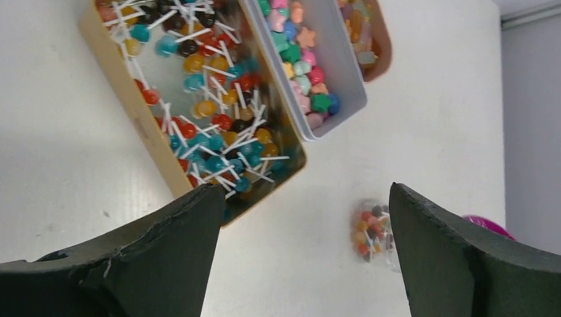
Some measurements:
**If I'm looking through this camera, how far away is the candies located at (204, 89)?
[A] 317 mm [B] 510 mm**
[A] 317 mm

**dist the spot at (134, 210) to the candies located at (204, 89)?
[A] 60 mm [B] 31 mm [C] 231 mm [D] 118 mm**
[D] 118 mm

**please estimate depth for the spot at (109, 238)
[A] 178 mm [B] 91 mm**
[B] 91 mm

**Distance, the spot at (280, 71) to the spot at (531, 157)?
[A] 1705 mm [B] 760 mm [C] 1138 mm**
[B] 760 mm

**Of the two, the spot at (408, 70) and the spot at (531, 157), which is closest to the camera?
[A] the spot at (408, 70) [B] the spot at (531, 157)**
[A] the spot at (408, 70)

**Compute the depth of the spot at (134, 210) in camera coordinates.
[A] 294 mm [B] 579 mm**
[A] 294 mm

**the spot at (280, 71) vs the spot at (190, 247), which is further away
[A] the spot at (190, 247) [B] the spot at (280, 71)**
[B] the spot at (280, 71)

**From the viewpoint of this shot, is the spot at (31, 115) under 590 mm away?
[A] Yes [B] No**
[A] Yes

